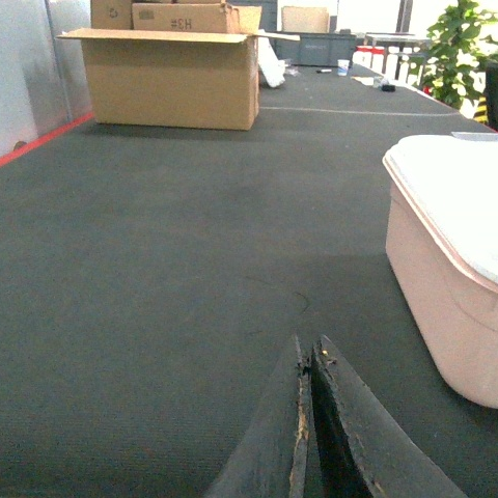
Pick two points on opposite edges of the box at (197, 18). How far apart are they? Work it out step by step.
True size: about 27.5 cm
Endpoints: (133, 18), (238, 18)
Size in the image = 238 - 133 = 105 px
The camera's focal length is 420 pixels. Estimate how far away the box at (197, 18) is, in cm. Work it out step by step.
Depth = focal length * true size / size in the image = 420 * 27.5 / 105 = 110.0 cm
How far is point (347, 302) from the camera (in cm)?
49.0
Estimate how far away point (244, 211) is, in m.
0.71
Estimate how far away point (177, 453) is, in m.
0.32
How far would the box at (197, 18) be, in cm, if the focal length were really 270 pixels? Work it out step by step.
Depth = focal length * true size / size in the image = 270 * 27.5 / 105 = 70.7 cm
